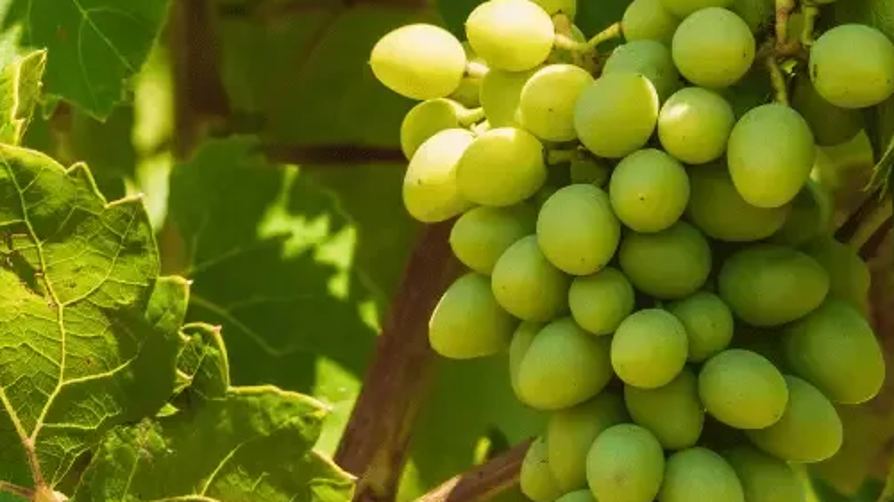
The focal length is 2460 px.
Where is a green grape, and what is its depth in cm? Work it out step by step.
Position in the image: (773, 284)
Opposite edges: (719, 283), (828, 284)
Size in the image = sqrt((828 - 719)^2 + (284 - 283)^2) = 109 px
Actual size: about 2.3 cm
Distance = focal length * actual size / size in the image = 2460 * 2.3 / 109 = 51.9 cm
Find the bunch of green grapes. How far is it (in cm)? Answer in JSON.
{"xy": [655, 252], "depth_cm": 51.5}
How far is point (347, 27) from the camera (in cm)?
78.6
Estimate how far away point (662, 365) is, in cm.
49.9
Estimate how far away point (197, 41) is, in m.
0.746
